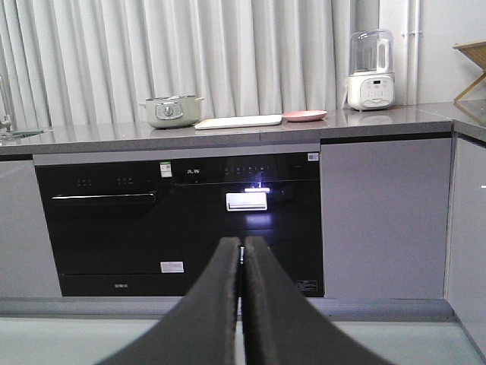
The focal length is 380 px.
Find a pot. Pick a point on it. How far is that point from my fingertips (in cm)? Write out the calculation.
Where the fingertips would meet: at (242, 264), depth ≈ 12.0 cm
Pot: at (171, 112), depth ≈ 168.1 cm
Ahead = object depth − fingertip depth = 168.1 − 12.0 = 156.1 cm
Right of the fingertips ≈ -31.7 cm
Down from the fingertips ≈ -29.2 cm
Total distance = √(ahead² + right² + down²) = √(156.1² + (-31.7)² + (-29.2)²) = 161.9 cm
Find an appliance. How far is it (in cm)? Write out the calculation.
Location: (372, 76)
Opposite edges: (371, 31), (371, 109)
Span in the image = 109 − 31 = 78 px
True span ≈ 36.1 cm
Distance from the camera = focal length × true span / span in the image = 380 × 36.1 / 78 = 175.9 cm
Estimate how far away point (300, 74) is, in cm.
195.8
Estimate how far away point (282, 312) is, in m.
0.07
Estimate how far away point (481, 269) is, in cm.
122.3
